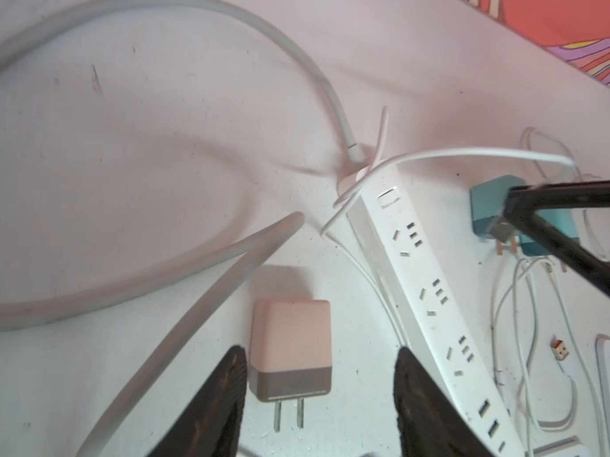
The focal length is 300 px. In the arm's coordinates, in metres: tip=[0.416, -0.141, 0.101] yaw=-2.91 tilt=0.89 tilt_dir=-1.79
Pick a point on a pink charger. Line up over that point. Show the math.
Pink charger: at (290, 344)
Going straight down, the gripper lands at: (256, 338)
Offset right in the image ≈ 0.016 m
Offset up in the image ≈ -0.003 m
Image right, in the arm's axes = (cos(yaw), sin(yaw)) = (cos(-2.91), sin(-2.91)) = (-0.973, -0.230)
Image up, in the arm's axes = (-sin(yaw), cos(yaw)) = (0.230, -0.973)
Move = offset right × image right + offset up × image up = 0.016 × (-0.973, -0.230) + (-0.003) × (0.230, -0.973) = (-0.016, -0.001) m
Goal = tip + move = (0.416, -0.141) + (-0.016, -0.001) = (0.400, -0.142) m
Length of the move = √((-0.016)² + (-0.001)²) = 0.016 m
Lined up before moving (within 0.02 m)? 0.016 < 0.02, so yes
